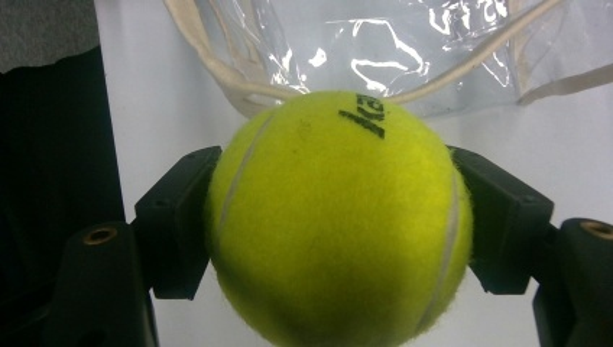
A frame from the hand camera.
The yellow tennis ball at 340,217 sits 6.4 cm from the camera.
The depth of the point at 513,104 is 29.3 cm.
Of the two, the point at 256,297 and the point at 36,48, the farther is the point at 36,48.
The depth offset of the point at 464,18 relative to the point at 389,113 is 21.7 cm.
distance from the yellow tennis ball at 340,217 to the point at 36,48 is roughly 134.8 cm
distance from the point at 256,297 to the point at 512,166 is roughly 30.6 cm
The distance separating the point at 179,65 and the point at 513,104 is roughly 32.1 cm.
Looking through the camera, the point at 512,166 is about 29.3 cm away.
